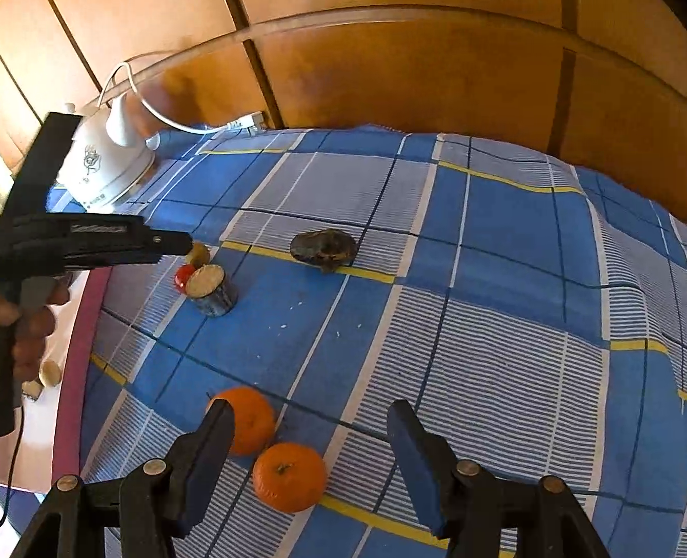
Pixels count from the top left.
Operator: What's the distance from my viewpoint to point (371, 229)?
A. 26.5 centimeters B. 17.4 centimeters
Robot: A. 26.5 centimeters
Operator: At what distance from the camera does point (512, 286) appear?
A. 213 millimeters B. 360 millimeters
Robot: A. 213 millimeters
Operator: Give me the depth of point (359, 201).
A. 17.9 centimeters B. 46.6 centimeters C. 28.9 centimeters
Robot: C. 28.9 centimeters
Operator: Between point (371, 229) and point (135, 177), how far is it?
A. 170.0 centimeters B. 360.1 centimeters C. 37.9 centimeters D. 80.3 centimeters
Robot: C. 37.9 centimeters
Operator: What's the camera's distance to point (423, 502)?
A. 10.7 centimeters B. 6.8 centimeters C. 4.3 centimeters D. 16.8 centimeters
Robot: B. 6.8 centimeters
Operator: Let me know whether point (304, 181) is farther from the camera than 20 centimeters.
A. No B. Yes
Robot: B. Yes
